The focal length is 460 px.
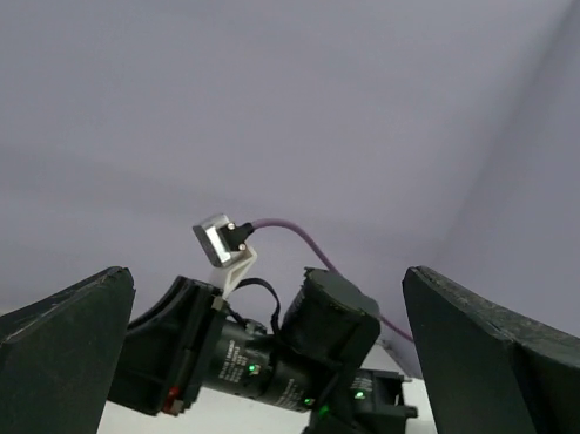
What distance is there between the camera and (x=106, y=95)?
707 millimetres

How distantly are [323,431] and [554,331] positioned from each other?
307mm

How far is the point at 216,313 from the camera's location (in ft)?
1.099

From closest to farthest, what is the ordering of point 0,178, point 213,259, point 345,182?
1. point 213,259
2. point 0,178
3. point 345,182

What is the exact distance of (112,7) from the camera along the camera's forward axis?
66.2cm

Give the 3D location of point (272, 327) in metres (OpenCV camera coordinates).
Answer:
(-0.014, 0.092, 0.378)

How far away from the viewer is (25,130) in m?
0.680

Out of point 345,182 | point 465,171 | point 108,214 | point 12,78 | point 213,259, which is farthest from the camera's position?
point 465,171

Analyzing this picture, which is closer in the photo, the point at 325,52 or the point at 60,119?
the point at 60,119

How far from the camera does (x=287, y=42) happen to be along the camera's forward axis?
0.790 m

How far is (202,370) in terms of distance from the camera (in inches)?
13.13

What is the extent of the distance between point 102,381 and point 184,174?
2.321 ft

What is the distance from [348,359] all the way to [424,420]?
0.251ft

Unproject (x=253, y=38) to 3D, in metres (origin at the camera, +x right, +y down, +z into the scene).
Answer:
(-0.062, -0.296, 0.762)

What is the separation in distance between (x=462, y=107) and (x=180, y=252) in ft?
2.213

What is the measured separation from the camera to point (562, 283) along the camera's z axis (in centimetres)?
90.5

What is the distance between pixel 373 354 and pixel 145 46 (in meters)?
0.849

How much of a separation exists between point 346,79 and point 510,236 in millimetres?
510

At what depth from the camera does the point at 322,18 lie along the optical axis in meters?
0.798

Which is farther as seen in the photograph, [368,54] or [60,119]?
[368,54]

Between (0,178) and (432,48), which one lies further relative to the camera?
(432,48)

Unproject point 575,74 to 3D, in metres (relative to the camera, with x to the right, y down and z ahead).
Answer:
(0.597, -0.298, 0.961)

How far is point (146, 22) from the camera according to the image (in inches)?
27.12
